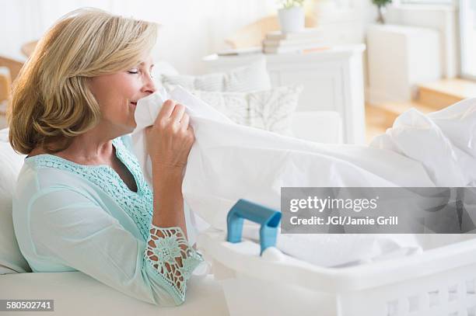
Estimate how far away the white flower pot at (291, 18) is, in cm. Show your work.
Endpoints: (292, 6), (292, 32)
Real size ≈ 14.4 cm
Size in the image = 32 − 6 = 26 px
Focal length ≈ 720 px
Distance = focal length × real size / size in the image = 720 × 14.4 / 26 = 398.8 cm
